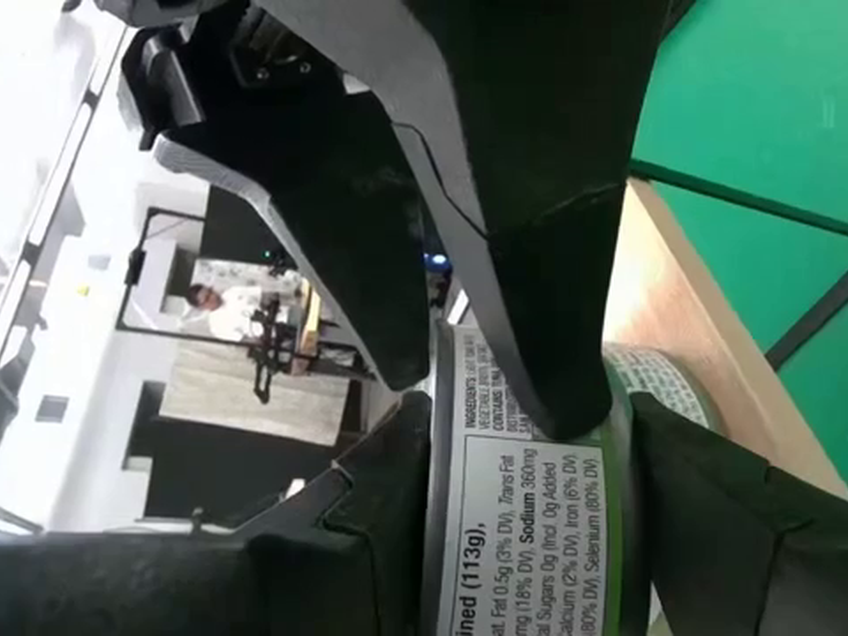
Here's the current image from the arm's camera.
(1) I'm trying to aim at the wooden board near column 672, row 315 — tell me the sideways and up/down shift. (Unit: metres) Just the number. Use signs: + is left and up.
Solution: [-0.047, +0.001]
